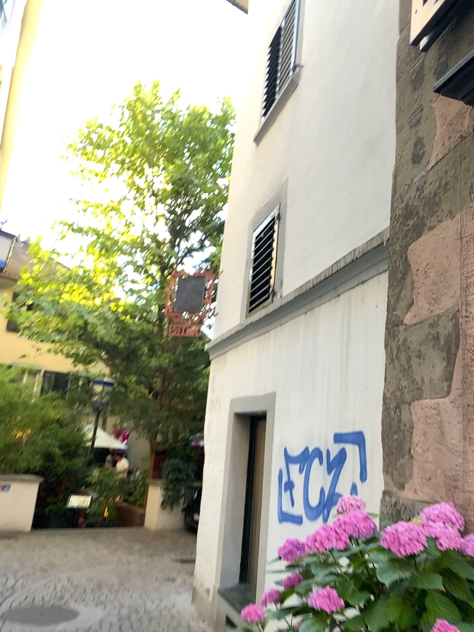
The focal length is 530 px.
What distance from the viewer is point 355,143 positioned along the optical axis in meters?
3.61

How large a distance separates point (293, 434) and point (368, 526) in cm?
231

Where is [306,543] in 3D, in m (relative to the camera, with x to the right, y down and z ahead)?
(0.20, 0.66, 1.49)

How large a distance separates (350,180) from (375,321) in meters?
1.10

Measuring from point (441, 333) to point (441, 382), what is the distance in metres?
0.18

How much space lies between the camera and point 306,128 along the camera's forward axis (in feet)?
15.4

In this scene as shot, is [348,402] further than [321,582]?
Yes

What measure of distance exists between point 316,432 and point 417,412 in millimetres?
1682

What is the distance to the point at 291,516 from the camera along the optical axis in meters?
3.69

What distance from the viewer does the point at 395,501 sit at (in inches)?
76.8

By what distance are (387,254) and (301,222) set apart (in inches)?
84.7

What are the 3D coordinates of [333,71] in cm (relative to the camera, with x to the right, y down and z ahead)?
(78, -190, 422)

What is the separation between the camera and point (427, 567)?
4.23 feet

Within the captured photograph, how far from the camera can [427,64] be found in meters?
2.27

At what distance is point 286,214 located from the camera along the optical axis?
4930 mm

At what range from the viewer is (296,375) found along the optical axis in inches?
158

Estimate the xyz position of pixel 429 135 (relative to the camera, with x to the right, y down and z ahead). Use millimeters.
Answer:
(793, -710, 2164)

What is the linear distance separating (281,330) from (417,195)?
236 centimetres

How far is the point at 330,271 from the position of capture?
3.44m
